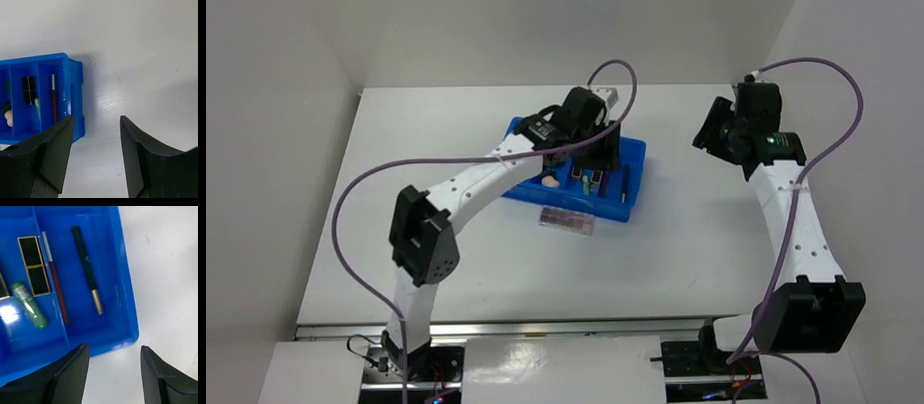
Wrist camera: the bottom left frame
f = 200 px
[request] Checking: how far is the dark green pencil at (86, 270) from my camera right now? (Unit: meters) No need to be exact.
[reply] The dark green pencil at (86, 270) sits about 0.29 meters away.
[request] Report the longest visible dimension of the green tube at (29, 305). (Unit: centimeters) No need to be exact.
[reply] Roughly 7 centimeters.
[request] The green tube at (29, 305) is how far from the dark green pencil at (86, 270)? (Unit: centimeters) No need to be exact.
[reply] I get 10 centimeters.
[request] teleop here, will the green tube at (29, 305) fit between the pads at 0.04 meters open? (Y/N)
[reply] Y
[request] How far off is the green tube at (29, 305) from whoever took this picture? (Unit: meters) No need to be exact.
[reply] Approximately 0.26 meters.
